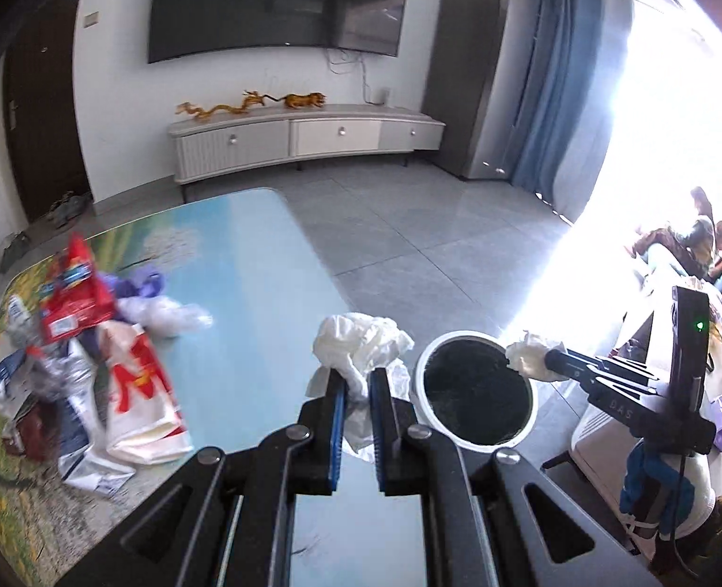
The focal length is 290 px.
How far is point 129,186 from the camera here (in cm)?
123.3

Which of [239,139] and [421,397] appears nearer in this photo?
[421,397]

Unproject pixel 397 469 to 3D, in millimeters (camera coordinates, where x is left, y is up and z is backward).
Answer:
(-10, -46, -65)

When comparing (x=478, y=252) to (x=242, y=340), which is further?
(x=478, y=252)

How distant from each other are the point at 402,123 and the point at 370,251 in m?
1.137

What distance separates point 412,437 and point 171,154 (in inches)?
72.65

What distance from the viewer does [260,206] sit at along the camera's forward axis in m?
0.405

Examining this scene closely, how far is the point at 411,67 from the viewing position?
1674mm

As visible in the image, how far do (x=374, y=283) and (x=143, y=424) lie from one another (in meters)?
0.890

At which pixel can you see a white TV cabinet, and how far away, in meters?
(306, 138), 1.441 meters

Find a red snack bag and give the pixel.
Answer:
(76, 297)

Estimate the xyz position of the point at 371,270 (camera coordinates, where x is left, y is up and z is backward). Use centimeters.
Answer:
(-3.9, 8.4, -105.3)

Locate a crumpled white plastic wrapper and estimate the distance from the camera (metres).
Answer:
[363, 343], 0.124 metres

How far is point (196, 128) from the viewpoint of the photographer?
1067 millimetres

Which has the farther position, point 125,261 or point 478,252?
point 478,252

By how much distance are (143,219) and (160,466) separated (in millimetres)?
385

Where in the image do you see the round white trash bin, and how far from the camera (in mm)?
(474,392), 590 mm

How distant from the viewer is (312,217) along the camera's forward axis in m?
1.274

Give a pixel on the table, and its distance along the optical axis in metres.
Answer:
[250, 288], 0.286 metres

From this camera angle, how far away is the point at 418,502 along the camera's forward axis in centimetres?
16.1

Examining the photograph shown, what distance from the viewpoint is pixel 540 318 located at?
0.986 meters

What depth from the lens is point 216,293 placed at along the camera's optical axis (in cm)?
27.6
